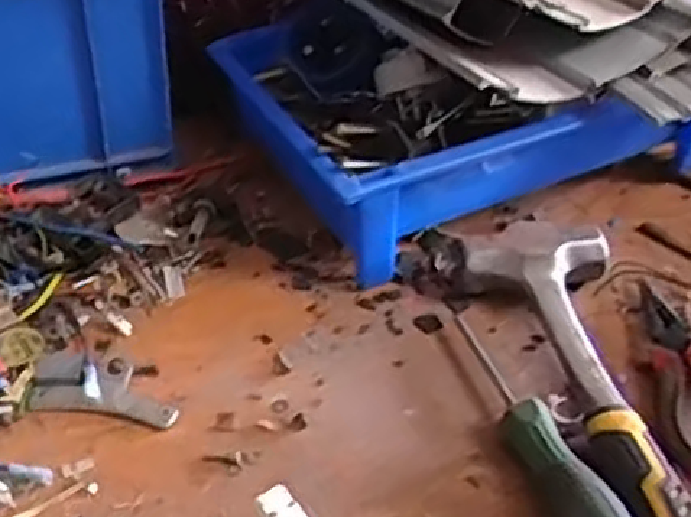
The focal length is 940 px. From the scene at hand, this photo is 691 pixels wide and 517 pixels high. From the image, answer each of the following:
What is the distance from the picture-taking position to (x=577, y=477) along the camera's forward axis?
0.465 meters

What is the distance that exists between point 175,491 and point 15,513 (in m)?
0.081

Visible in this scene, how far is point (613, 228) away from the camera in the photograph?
649 mm

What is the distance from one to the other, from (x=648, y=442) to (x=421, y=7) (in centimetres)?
28.0

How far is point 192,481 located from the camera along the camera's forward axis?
19.07 inches

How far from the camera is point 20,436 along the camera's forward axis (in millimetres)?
499

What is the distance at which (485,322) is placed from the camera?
586mm

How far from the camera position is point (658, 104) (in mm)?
564

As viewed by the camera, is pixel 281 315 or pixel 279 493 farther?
pixel 281 315

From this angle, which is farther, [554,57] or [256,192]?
[256,192]

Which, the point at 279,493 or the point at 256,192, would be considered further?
the point at 256,192

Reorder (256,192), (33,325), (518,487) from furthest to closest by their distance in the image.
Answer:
(256,192)
(33,325)
(518,487)

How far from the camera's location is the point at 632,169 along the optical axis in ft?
2.254

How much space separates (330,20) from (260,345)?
21.8 cm

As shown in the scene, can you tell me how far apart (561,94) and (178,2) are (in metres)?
0.301

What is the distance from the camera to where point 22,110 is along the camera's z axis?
0.623 meters

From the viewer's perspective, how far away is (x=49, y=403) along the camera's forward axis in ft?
1.674

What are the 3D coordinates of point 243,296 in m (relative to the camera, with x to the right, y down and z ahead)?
(-0.065, 0.024, 0.591)

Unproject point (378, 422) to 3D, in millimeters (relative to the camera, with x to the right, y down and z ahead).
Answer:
(17, 90, 521)

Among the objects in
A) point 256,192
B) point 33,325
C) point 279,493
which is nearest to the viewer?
point 279,493

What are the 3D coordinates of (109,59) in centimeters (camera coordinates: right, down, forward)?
(-15.7, -13.2, 61.6)

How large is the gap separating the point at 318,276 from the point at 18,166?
0.228 meters

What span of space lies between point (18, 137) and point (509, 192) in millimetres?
340
